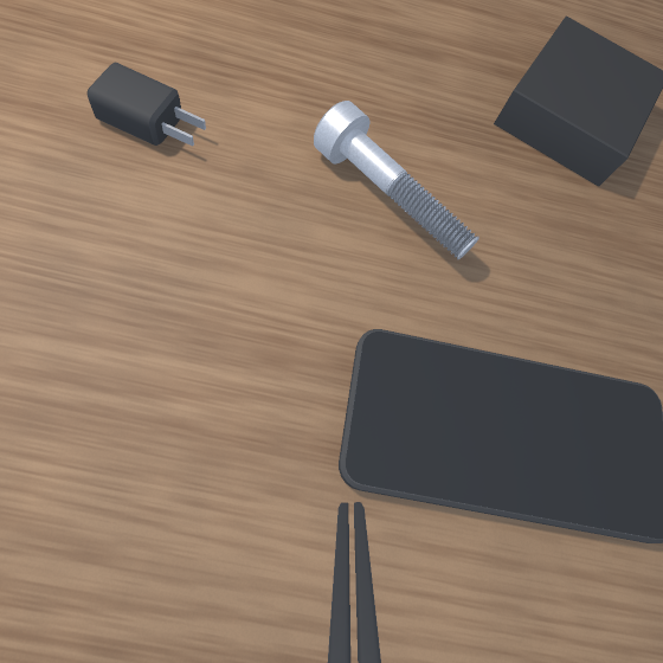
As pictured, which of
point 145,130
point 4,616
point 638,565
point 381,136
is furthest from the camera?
point 381,136

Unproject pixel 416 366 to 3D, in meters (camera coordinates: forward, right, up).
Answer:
(0.233, 0.040, -0.017)

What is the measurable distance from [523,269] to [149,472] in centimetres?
21.6

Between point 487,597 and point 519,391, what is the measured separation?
0.091m

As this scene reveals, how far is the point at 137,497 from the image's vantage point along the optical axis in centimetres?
20.3

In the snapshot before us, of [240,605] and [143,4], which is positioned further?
[143,4]

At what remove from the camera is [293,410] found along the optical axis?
0.226 m

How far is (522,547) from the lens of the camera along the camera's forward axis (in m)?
0.218

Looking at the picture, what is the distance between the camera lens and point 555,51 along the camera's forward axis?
0.994 ft

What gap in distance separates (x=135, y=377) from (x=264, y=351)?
59 millimetres

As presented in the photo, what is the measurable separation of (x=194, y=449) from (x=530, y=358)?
6.71 inches

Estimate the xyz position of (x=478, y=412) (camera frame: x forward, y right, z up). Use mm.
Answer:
(230, 68, -38)

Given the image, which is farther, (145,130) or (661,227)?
(661,227)

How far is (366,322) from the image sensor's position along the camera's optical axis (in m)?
0.247

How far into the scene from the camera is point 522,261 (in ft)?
0.902

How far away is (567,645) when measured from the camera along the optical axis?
20.6cm

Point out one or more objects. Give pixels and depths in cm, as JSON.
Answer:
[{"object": "bolt", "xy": [388, 175], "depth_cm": 25.6}, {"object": "phone", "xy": [503, 437], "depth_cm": 22.7}, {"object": "plug", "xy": [140, 105], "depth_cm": 25.0}, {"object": "box", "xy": [583, 102], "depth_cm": 29.0}]

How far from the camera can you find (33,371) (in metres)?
0.215
